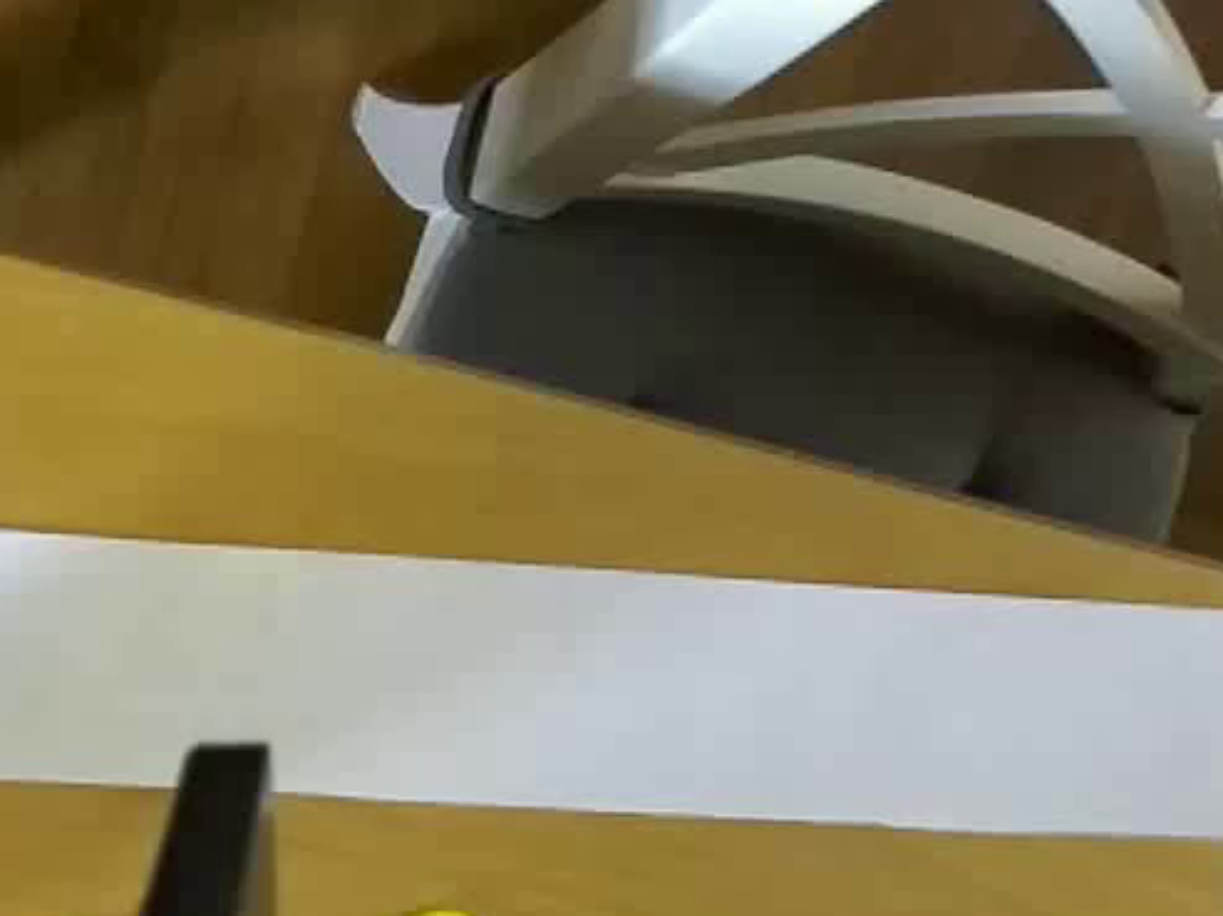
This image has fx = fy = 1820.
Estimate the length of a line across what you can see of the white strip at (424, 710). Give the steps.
Real size: about 7.2 cm
Edge pixels: (419, 801), (434, 560)
Size in the image = sqrt((434 - 419)^2 + (801 - 560)^2) = 241 px
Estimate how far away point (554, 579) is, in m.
0.529
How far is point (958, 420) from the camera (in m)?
0.820
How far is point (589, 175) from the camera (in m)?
0.675
